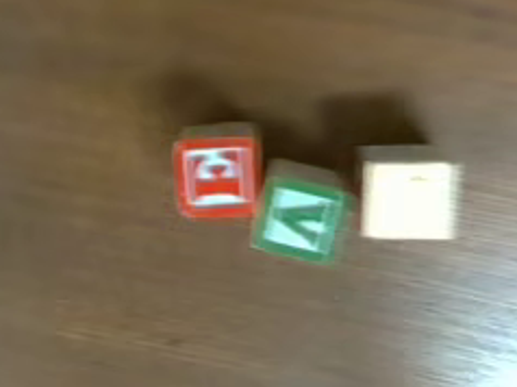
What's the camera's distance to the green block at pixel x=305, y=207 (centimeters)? 26.2
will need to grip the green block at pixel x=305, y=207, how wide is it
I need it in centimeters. 3.1
